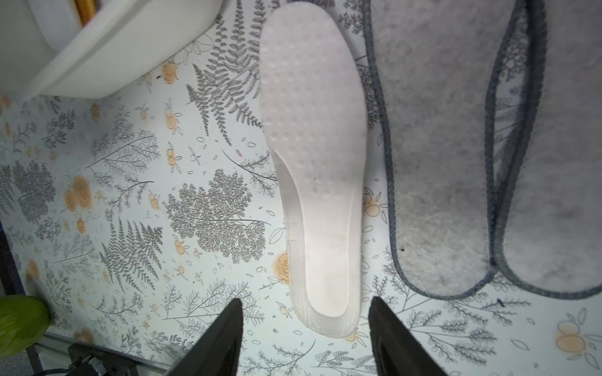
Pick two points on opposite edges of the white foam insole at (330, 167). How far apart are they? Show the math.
Real span ≈ 7.3 cm
Edge pixels: (277, 176), (365, 162)
Apparent span = √((365 - 277)² + (176 - 162)²) = 89 px
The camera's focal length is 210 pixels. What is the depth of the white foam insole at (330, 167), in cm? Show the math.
Distance from the camera = focal length × real span / apparent span = 210 × 7.3 / 89 = 17.2 cm
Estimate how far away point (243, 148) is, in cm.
19.1
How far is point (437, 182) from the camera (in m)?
0.14
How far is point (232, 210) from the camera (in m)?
0.21
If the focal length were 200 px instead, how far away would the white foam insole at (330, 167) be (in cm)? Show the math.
Distance from the camera = focal length × real span / apparent span = 200 × 7.3 / 89 = 16.4 cm
